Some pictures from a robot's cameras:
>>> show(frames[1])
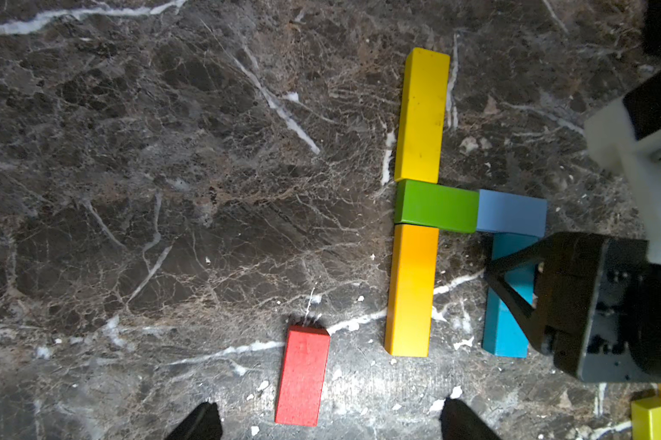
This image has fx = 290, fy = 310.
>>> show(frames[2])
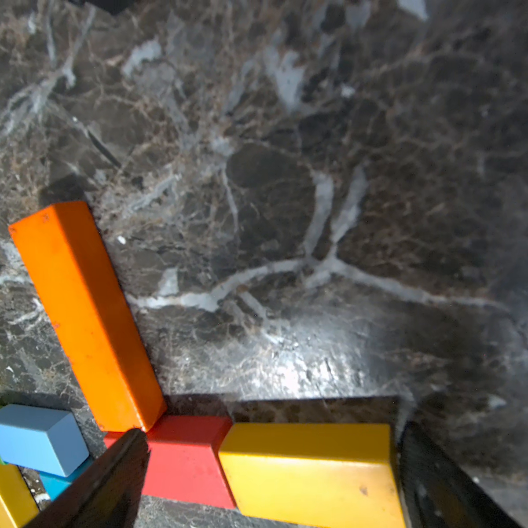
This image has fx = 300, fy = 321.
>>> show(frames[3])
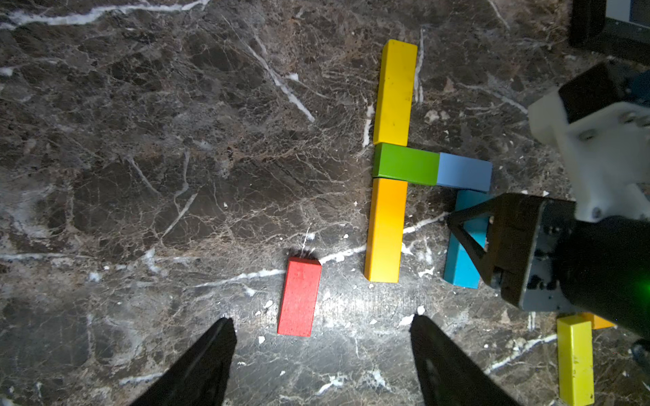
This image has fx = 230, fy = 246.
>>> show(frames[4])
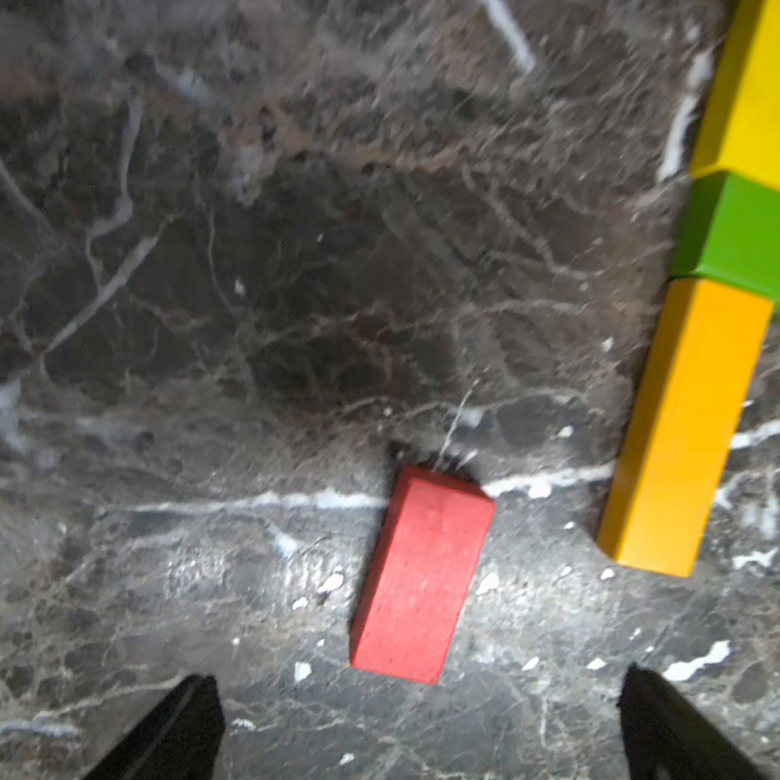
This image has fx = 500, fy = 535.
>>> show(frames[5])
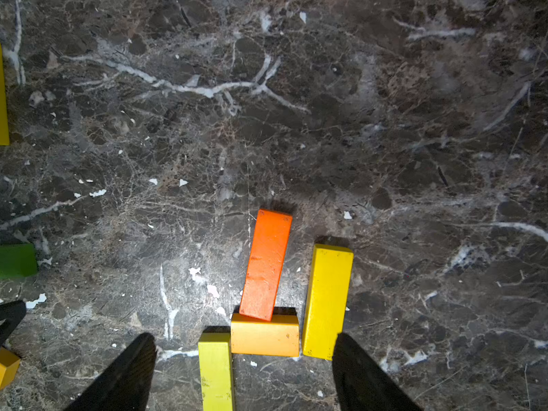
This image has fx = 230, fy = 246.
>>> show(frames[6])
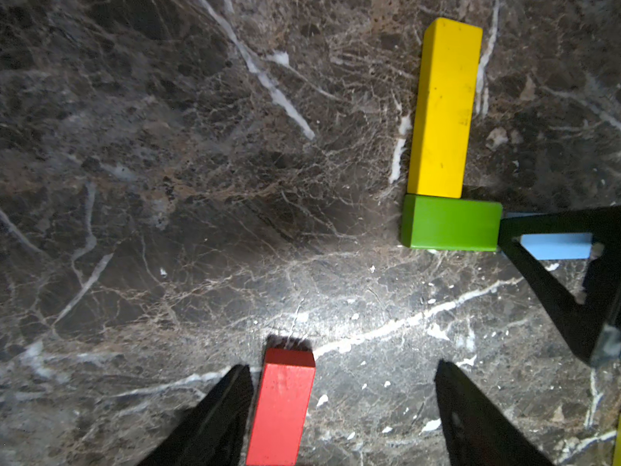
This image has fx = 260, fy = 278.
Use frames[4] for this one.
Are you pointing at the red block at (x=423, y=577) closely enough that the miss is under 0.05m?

yes

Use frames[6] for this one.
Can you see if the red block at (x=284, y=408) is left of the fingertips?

yes

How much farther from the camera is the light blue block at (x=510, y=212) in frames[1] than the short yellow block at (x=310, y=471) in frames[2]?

0.127m

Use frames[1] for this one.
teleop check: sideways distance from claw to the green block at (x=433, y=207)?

right by 0.079m

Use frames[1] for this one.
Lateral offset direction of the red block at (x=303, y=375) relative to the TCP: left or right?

left

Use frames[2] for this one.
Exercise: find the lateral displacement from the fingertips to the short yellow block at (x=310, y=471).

right by 0.012m

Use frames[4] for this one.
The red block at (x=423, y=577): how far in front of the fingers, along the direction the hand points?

0.055m

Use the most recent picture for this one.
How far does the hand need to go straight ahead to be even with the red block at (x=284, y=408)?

0.029m

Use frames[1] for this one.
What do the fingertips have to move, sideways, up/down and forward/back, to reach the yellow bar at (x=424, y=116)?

right by 0.072m, then up by 0.074m, then forward by 0.168m

